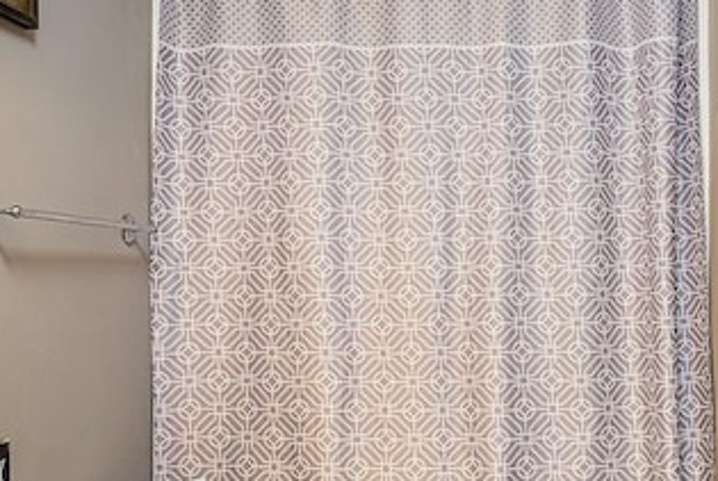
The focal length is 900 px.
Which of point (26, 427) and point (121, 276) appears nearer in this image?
point (26, 427)

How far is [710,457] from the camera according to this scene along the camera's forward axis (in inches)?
93.7

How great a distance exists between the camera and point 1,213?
1833mm

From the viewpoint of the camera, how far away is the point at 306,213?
8.56 feet

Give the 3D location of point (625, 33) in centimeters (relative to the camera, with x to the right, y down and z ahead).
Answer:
(76, -59, 251)

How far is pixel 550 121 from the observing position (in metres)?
2.52

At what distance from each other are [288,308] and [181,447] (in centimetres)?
49

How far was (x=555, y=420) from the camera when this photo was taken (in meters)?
2.48

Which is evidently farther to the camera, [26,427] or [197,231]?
[197,231]

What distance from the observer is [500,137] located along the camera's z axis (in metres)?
2.53

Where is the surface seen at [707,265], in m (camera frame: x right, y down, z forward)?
(1.00, 0.07, 2.45)

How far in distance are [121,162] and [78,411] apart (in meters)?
0.67

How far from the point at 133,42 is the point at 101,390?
94 cm

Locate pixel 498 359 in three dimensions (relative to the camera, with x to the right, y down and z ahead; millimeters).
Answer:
(393, 335, 2492)

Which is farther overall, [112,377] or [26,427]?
[112,377]

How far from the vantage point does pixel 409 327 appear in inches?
101

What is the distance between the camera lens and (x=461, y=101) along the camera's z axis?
2.56m

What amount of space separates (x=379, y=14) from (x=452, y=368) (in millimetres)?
1031

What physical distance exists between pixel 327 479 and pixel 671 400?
100cm

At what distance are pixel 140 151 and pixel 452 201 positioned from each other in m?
0.87

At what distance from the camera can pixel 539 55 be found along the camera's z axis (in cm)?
254
